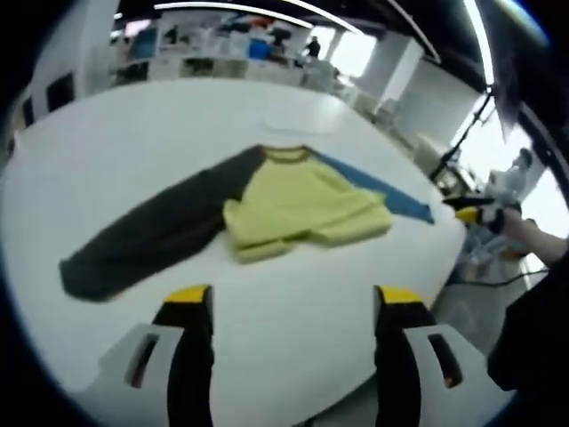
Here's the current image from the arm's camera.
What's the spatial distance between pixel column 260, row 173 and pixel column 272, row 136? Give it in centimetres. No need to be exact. 17 cm
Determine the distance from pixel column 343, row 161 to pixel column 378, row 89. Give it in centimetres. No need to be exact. 432 cm
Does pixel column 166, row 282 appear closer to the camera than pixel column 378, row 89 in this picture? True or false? true
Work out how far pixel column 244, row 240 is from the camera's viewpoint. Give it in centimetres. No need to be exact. 23 cm
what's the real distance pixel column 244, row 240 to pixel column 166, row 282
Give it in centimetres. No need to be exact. 12 cm
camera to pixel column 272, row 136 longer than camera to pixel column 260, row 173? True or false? true
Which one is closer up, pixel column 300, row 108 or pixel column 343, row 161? pixel column 343, row 161
